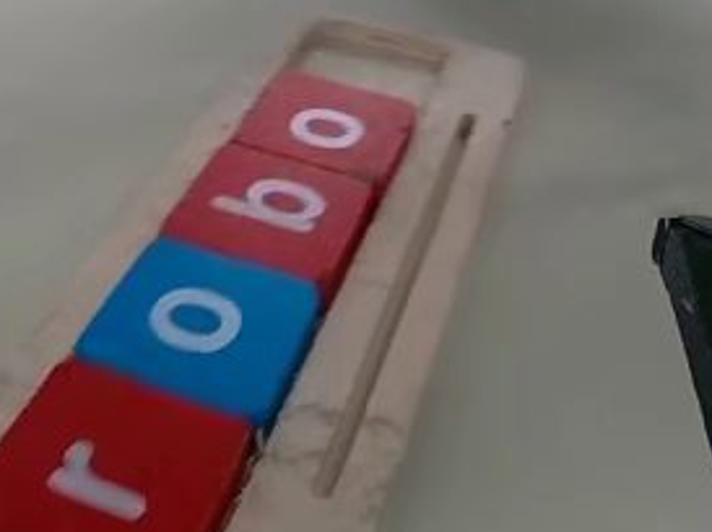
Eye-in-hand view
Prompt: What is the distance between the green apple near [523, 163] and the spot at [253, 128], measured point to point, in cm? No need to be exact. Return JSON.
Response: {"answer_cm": null}

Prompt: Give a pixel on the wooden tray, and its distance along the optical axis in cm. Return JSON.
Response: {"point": [411, 330], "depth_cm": 16}

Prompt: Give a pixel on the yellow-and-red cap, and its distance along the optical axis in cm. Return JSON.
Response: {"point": null, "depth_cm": null}

